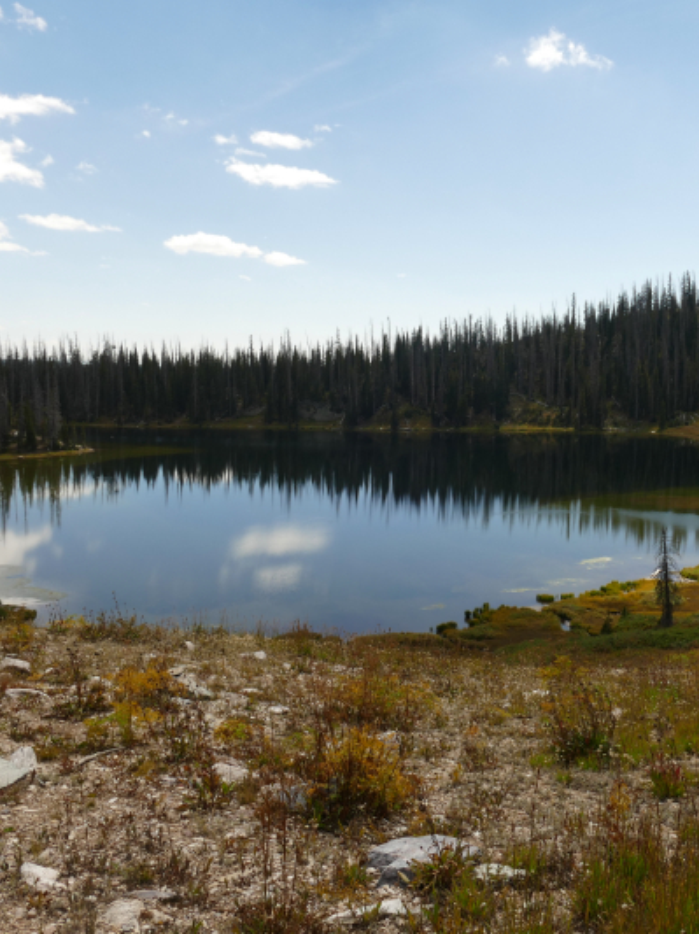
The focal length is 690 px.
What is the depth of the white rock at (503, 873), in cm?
496.5
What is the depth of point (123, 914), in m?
4.62
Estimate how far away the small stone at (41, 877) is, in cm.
502.7
